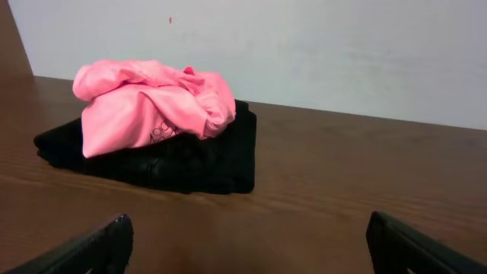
Input: Swinging the camera to the left, is the pink cloth at (154, 101) lost from view later or earlier than the middle of the current shot?
a: later
b: earlier
Output: a
Input: A puck slides from the pink cloth at (154, 101) horizontally toward the left border of the image. Will it go over the image's central vertical line?
a: yes
b: no
Output: b
